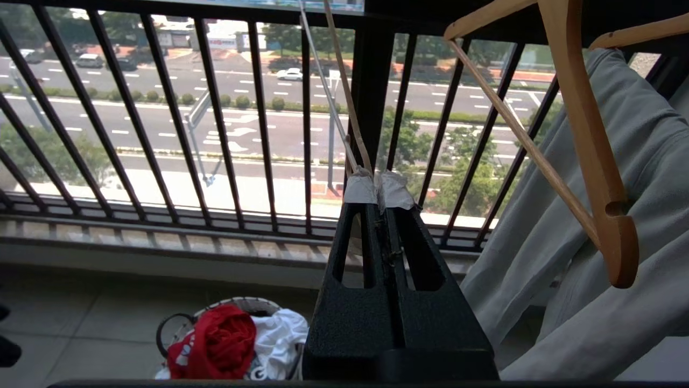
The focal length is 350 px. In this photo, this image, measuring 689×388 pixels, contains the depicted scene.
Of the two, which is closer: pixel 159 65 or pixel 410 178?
pixel 159 65

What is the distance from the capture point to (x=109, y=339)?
1308mm

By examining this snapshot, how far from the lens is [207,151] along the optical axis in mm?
1162

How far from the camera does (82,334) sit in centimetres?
131.4

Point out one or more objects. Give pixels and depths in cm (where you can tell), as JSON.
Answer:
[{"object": "wire hanger", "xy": [333, 105]}, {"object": "white garment", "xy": [276, 334], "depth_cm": 97.8}]

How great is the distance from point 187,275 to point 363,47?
3.919ft

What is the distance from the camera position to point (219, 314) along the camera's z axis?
40.34 inches

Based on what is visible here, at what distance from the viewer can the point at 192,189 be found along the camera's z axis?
4.297 ft

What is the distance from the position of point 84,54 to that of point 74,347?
103.7 cm

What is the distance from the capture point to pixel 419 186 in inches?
45.26

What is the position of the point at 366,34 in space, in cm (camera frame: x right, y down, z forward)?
(3.8, -29.6, 65.1)

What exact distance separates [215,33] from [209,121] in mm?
287

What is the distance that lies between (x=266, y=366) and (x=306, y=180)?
1.871ft

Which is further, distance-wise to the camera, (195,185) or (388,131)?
(195,185)

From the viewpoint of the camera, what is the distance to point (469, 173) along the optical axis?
1078mm

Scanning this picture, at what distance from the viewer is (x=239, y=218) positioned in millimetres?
1332

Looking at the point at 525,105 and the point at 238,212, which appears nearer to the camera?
the point at 525,105

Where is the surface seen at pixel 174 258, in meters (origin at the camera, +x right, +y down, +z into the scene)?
(-0.660, 0.244, 1.353)
